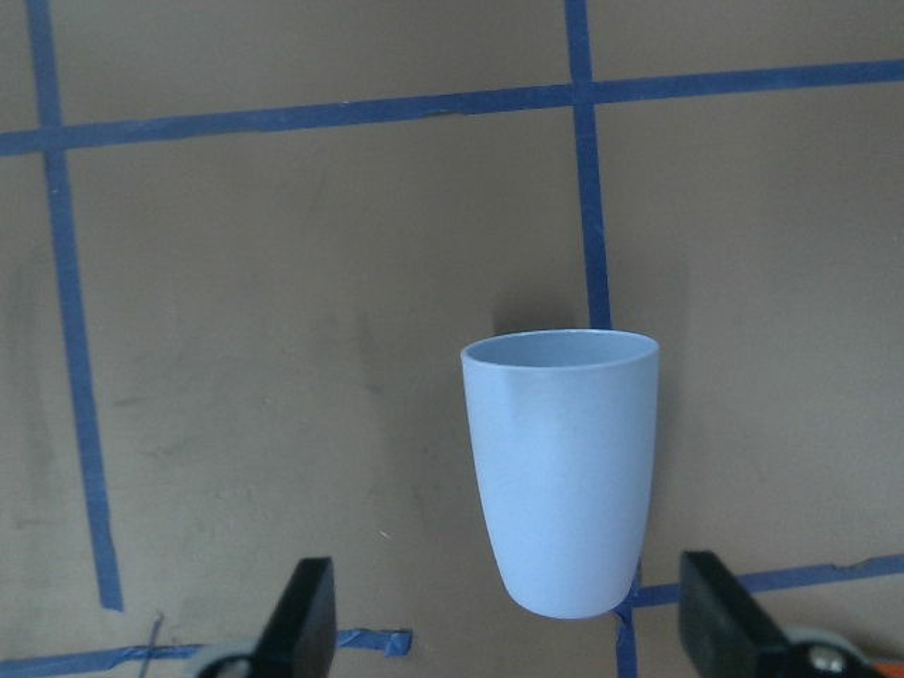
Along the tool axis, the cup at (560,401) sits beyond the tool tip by 3.0 inches.
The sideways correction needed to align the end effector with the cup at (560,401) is 1.0 inches to the right.
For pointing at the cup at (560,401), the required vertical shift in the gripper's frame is up.
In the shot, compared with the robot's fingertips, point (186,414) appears higher.
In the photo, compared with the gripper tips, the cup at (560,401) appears higher.
